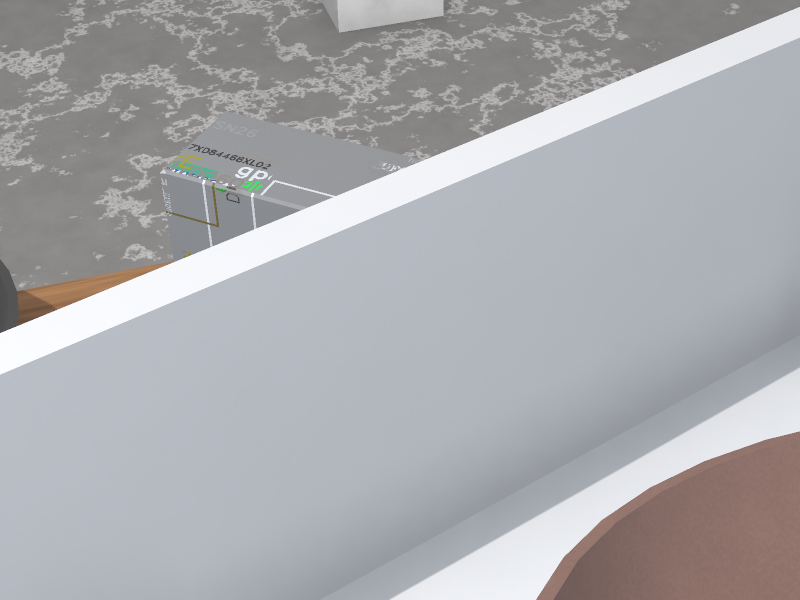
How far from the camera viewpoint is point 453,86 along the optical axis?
6.707 feet

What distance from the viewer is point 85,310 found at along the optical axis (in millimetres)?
290

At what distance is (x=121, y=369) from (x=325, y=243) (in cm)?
5.2

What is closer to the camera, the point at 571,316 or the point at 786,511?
the point at 786,511

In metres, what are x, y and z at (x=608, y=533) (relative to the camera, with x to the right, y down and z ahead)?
(0.040, 0.044, 0.268)

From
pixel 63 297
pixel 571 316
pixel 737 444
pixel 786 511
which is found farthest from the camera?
pixel 63 297

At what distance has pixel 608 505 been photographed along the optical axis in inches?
15.84

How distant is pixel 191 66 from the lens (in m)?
2.105

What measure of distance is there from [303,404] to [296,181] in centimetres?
7.0

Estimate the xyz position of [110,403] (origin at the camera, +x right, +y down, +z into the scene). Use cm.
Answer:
(-6.1, 2.2, 29.7)

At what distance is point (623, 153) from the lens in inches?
13.94

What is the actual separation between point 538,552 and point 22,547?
0.148m

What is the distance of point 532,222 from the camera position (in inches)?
13.67

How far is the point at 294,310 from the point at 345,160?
0.078m

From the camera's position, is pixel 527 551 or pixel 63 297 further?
pixel 63 297

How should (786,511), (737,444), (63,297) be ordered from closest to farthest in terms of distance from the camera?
(786,511)
(737,444)
(63,297)

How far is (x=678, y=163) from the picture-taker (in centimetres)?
37.0

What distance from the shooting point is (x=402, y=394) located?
35.3 cm

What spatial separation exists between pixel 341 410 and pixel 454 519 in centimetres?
7.1

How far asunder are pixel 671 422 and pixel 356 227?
15.7cm

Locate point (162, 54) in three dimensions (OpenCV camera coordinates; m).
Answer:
(-0.359, -0.371, 2.134)

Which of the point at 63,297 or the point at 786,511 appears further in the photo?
the point at 63,297

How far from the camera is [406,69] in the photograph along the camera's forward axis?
6.840ft
